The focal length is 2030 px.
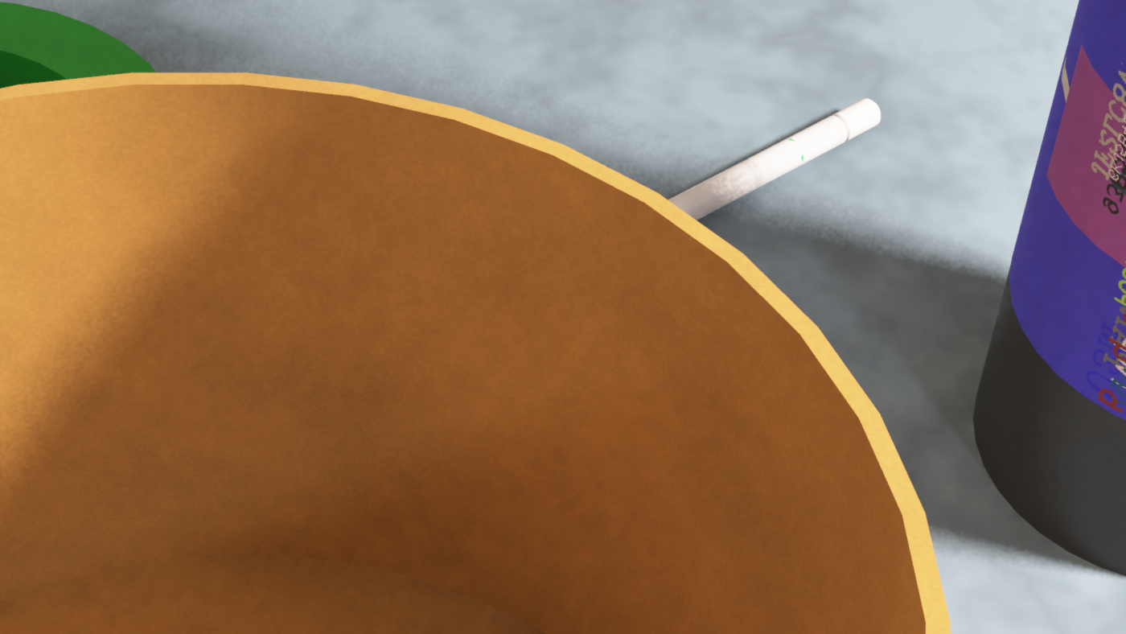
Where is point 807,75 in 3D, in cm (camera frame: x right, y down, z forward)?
(6.2, -6.1, 51.1)

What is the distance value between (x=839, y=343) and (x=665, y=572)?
117mm

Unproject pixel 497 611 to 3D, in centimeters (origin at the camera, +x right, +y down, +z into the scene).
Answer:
(-1.2, 5.5, 38.2)

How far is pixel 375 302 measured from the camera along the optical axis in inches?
13.44

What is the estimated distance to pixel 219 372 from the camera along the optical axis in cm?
35.6

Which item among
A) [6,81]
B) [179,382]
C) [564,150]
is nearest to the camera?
[564,150]

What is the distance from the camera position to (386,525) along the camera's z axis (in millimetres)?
379

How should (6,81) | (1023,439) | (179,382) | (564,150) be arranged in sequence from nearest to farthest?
1. (564,150)
2. (179,382)
3. (1023,439)
4. (6,81)

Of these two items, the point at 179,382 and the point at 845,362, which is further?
the point at 845,362

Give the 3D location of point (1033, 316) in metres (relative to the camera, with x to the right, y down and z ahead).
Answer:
(0.089, 0.000, 0.385)

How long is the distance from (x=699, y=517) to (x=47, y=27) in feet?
0.640

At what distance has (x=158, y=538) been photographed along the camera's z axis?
0.383 m

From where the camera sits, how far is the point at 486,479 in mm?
360

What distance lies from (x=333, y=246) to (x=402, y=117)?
32 millimetres

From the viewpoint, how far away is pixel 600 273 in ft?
1.027

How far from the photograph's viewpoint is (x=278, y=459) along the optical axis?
37.2 centimetres

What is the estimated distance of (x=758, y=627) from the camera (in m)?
0.318

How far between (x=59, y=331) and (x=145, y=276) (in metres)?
0.018

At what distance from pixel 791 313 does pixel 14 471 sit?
0.153 meters

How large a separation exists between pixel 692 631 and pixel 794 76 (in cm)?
20.7

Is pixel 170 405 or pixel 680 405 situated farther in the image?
pixel 170 405

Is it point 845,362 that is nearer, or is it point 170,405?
point 170,405

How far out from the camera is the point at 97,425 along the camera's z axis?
0.360 m
